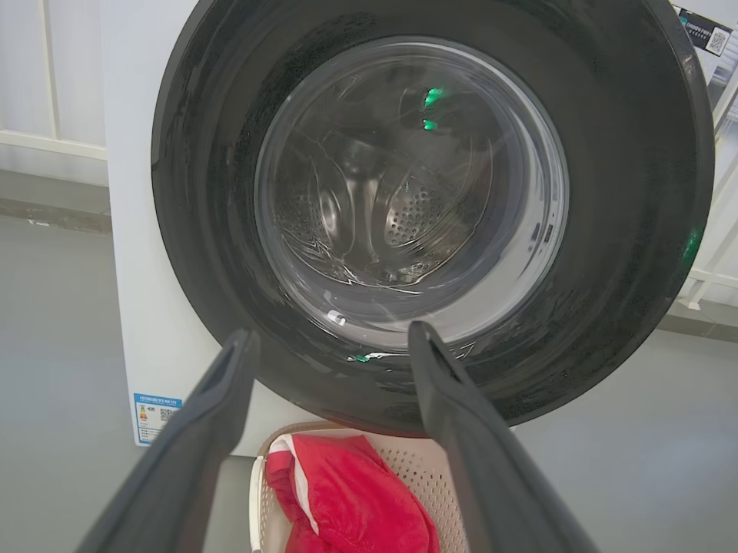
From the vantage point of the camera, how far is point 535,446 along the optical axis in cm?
72.7

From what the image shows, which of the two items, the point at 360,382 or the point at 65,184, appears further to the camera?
the point at 65,184

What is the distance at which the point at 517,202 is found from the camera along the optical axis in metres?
0.43

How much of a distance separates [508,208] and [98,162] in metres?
1.14

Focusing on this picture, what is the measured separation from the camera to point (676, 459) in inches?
31.77

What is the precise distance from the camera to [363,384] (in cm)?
43.5

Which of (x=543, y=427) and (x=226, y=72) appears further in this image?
(x=543, y=427)

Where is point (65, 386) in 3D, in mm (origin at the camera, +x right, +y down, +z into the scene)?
(-483, 177, 561)

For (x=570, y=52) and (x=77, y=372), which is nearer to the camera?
(x=570, y=52)

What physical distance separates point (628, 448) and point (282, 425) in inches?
28.37

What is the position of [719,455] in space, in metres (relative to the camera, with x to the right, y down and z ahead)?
(0.768, 0.394, 0.846)

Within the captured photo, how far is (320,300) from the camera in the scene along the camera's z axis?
449mm

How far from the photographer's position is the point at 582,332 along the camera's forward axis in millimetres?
370

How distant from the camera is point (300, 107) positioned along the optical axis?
0.35 meters

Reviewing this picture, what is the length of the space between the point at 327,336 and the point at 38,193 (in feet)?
3.41

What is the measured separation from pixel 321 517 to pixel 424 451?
173 mm

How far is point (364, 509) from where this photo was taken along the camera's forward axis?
422 mm
